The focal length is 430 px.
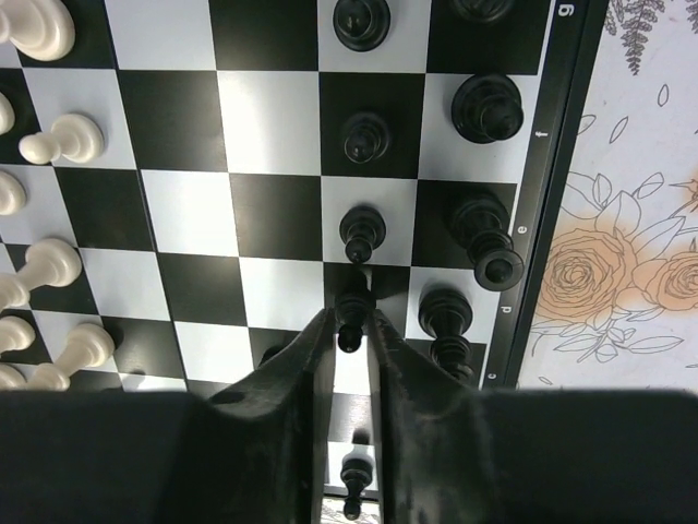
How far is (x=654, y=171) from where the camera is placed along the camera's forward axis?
0.14 meters

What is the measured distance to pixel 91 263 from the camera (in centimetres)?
16.7

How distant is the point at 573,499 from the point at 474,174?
11.8cm

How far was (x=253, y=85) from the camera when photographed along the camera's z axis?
0.13 m

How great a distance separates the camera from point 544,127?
0.417 feet

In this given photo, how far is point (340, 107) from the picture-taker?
0.429 feet

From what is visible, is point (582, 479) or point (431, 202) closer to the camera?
point (582, 479)

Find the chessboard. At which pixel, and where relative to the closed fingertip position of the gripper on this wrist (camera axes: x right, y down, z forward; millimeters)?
(273, 207), offset (-26, -40, -1)

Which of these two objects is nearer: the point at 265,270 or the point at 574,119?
the point at 574,119

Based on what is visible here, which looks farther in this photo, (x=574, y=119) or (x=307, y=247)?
(x=307, y=247)

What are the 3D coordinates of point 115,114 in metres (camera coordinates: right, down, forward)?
(-0.078, -0.050, 0.139)

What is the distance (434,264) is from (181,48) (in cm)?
10.6

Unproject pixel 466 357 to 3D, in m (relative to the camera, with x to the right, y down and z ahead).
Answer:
(0.034, 0.028, 0.130)

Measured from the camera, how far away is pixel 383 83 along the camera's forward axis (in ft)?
0.41

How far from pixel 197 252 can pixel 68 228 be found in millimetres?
51

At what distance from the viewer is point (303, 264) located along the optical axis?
6.18 inches

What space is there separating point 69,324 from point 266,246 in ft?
0.33

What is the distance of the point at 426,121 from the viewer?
0.13 meters

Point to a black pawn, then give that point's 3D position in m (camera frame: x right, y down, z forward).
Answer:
(350, 309), at (-0.001, 0.015, 0.151)
